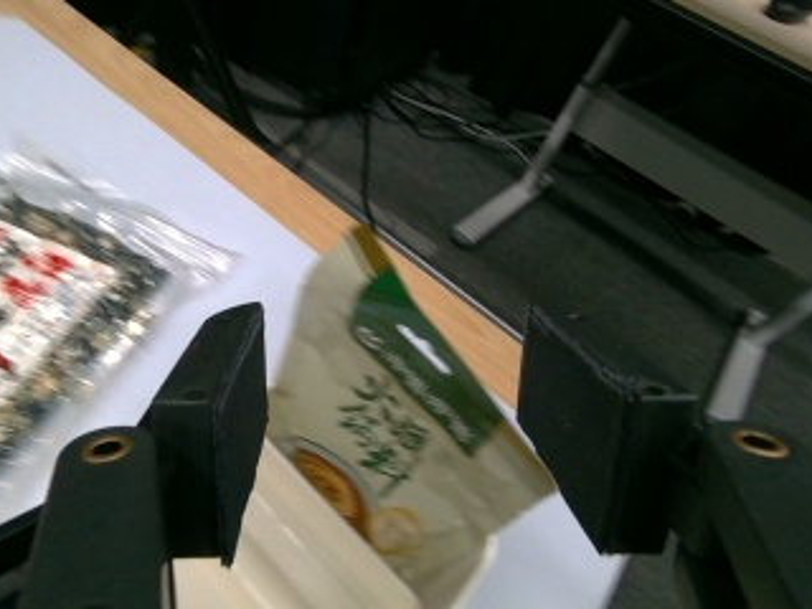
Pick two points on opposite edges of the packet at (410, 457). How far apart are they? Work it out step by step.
Real size ~ 13.1 cm
Opposite edges: (299, 307), (479, 549)
Apparent size = sqrt((479 - 299)**2 + (549 - 307)**2) = 302 px
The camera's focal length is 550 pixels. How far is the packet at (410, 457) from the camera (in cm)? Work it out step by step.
Depth = focal length * real size / apparent size = 550 * 13.1 / 302 = 23.9 cm
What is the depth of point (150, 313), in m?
0.364
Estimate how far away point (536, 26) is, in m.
1.828
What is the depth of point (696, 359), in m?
1.461
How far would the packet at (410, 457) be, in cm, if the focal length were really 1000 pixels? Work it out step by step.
Depth = focal length * real size / apparent size = 1000 * 13.1 / 302 = 43.4 cm
